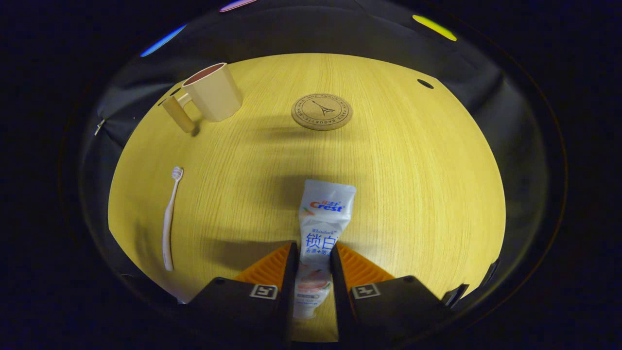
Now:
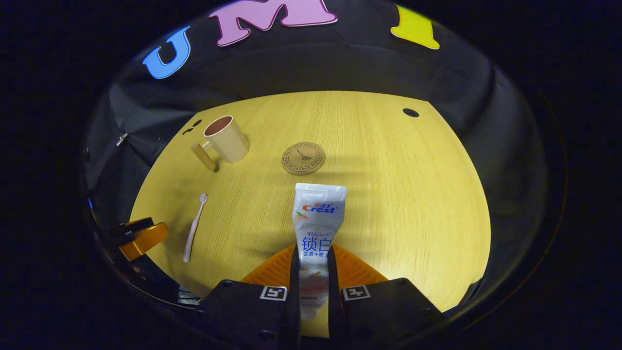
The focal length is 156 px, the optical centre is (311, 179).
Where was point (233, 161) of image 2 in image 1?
[219, 119]
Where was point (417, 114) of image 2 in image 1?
[431, 87]
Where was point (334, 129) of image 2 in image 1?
[353, 85]
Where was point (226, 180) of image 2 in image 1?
[210, 144]
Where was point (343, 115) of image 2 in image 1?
[359, 75]
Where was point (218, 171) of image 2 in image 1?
[198, 134]
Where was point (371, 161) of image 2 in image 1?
[405, 122]
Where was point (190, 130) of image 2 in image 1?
[169, 99]
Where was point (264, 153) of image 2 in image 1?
[264, 107]
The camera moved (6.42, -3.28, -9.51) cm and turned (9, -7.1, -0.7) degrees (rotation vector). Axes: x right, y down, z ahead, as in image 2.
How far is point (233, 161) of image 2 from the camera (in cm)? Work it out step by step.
Same point in image 1: (219, 119)
Lens distortion: too large to triangulate
Estimated depth ≈ 34.7 cm
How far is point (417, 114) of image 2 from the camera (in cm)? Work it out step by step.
Same point in image 1: (431, 87)
Lens distortion: too large to triangulate
Estimated depth ≈ 37.6 cm
